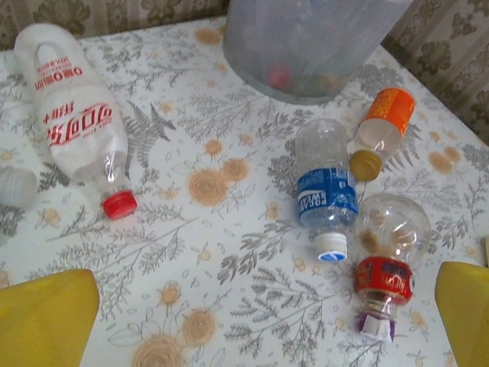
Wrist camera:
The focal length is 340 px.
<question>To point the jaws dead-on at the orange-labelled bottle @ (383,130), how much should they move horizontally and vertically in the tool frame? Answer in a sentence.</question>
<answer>It's 0.165m right and 0.088m down in the gripper's frame.</answer>
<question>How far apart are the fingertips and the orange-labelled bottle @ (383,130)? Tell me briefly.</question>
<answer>Around 0.397m to the orange-labelled bottle @ (383,130).</answer>
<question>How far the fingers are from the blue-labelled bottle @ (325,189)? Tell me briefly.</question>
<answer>Something like 0.263m.</answer>
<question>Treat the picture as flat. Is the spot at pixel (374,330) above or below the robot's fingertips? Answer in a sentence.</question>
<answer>In the picture, the spot at pixel (374,330) is below the robot's fingertips.</answer>
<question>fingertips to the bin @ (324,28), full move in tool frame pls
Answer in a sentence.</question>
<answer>In the end effector's own frame, reaching the bin @ (324,28) takes a move of 0.073m right, 0.039m up and 0.342m forward.</answer>
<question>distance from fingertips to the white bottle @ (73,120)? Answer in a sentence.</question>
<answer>The gap is 0.305m.</answer>
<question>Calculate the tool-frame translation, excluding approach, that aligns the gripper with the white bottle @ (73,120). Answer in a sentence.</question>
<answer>The sideways and vertical offset from the gripper's axis to the white bottle @ (73,120) is 0.183m left and 0.037m down.</answer>
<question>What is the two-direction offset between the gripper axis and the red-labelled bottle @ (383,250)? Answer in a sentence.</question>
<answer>The alignment correction needed for the red-labelled bottle @ (383,250) in the tool frame is 0.130m right and 0.168m down.</answer>
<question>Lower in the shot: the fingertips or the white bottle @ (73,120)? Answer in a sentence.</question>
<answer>The fingertips are lower in the shot.</answer>
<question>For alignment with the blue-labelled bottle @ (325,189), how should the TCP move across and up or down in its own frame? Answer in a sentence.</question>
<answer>The alignment correction needed for the blue-labelled bottle @ (325,189) in the gripper's frame is 0.068m right and 0.108m down.</answer>
